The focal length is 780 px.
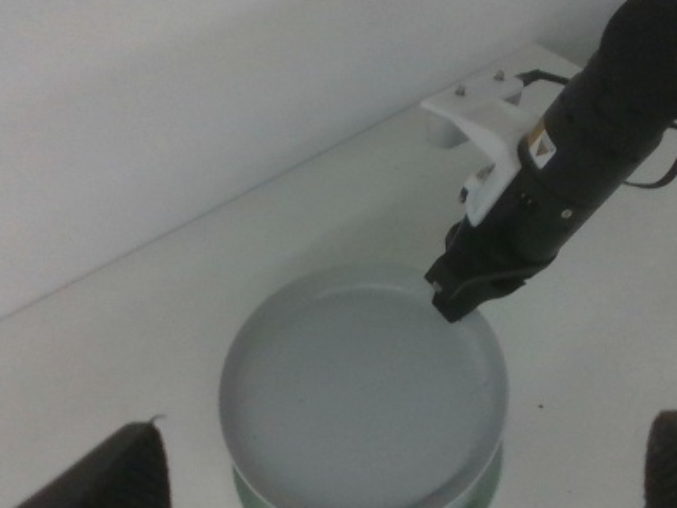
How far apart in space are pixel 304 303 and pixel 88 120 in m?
0.223

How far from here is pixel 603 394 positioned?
0.587m

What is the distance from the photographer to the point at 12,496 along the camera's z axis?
1.839 feet

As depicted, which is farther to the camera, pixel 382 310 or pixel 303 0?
pixel 303 0

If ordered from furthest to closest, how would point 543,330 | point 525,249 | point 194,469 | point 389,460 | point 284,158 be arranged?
point 284,158
point 543,330
point 194,469
point 389,460
point 525,249

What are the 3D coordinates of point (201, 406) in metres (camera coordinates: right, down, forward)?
(-0.105, 0.118, 0.607)

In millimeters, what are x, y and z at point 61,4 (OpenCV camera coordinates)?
(-190, -172, 558)

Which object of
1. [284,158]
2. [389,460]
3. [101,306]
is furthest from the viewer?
[284,158]

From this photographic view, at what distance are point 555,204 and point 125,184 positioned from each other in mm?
393

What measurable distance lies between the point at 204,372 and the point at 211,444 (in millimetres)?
69

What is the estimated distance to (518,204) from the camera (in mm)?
438

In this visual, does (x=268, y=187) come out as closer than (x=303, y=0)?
No

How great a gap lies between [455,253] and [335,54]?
33.5cm

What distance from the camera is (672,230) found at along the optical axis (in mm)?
705

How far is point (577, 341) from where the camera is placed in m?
0.624

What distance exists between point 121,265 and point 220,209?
0.107m

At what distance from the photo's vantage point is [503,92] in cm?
47.3

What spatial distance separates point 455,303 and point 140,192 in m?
0.320

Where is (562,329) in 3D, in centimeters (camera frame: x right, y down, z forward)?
(18.4, 6.2, 63.4)

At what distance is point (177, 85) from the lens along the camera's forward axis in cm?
65.6

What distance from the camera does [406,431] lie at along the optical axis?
0.504m

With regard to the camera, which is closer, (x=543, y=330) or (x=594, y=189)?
(x=594, y=189)

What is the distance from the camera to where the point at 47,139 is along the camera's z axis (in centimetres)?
60.8
